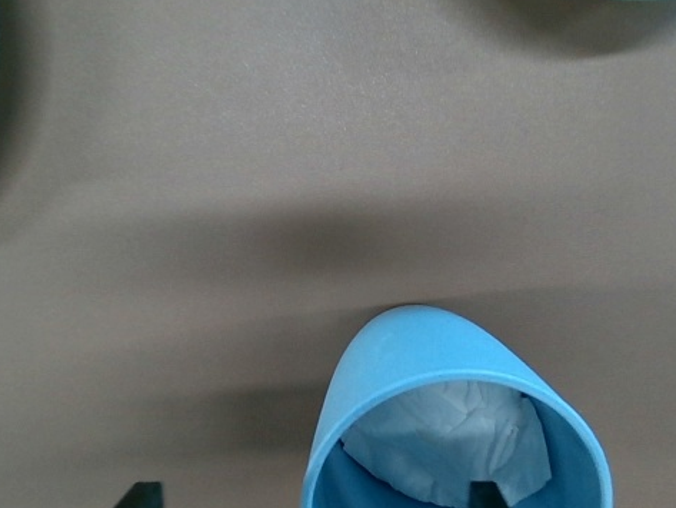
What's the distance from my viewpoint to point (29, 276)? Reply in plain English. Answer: Along the camera's viewing axis, point (29, 276) is 232 mm out.
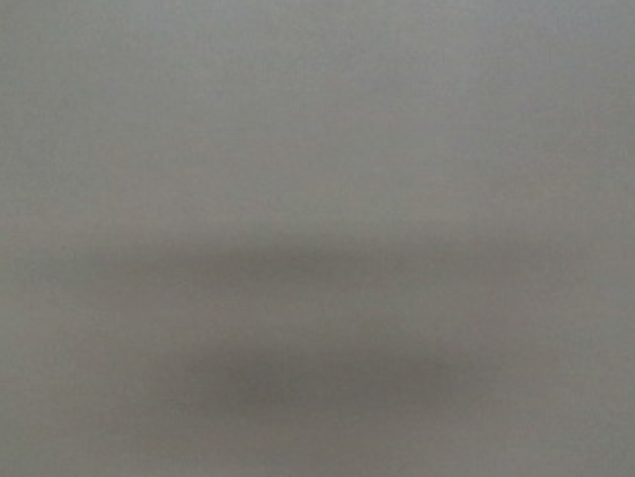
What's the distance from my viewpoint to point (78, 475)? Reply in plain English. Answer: Along the camera's viewing axis, point (78, 475) is 615 mm out.
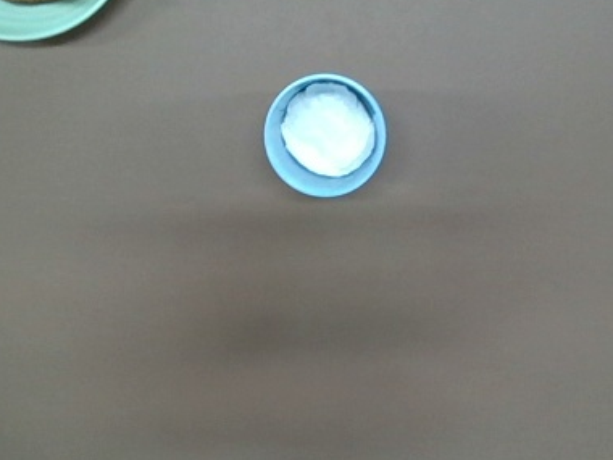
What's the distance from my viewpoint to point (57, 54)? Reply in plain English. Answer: Along the camera's viewing axis, point (57, 54) is 505 mm out.
